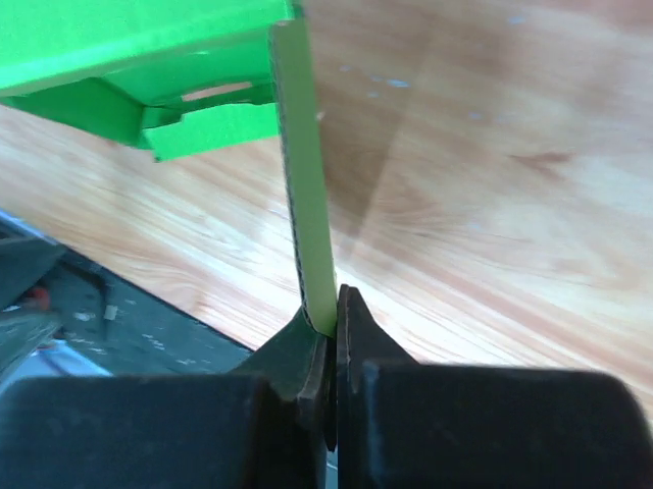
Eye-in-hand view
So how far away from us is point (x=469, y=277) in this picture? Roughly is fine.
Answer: 0.23 m
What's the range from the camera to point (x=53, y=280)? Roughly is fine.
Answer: 0.38 m
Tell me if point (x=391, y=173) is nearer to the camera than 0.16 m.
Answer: no
